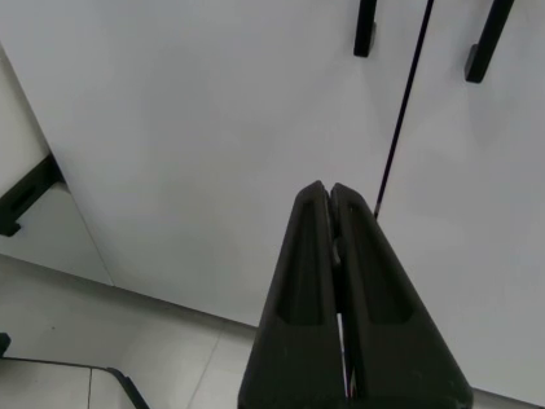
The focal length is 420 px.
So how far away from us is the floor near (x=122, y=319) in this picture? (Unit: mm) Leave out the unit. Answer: 799
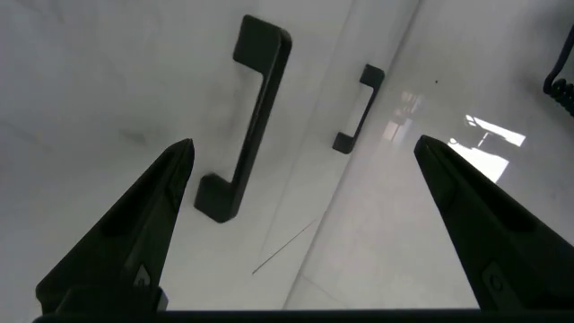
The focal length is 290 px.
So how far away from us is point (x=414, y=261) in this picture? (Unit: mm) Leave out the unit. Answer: 524
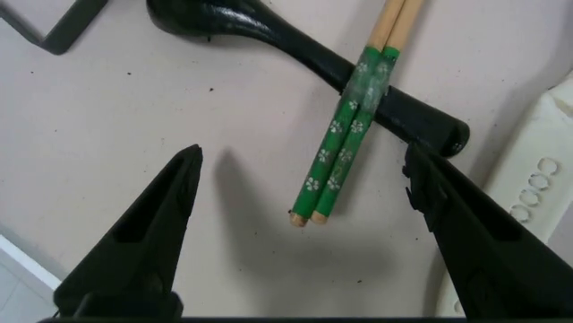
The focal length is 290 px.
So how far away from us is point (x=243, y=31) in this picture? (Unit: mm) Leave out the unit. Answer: 139
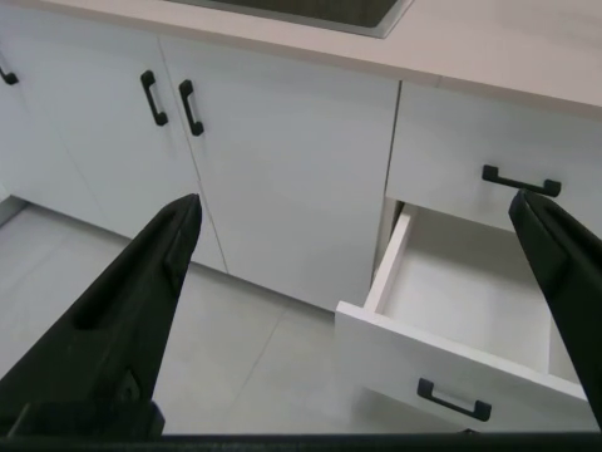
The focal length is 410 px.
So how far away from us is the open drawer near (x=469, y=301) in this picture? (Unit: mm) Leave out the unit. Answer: 730
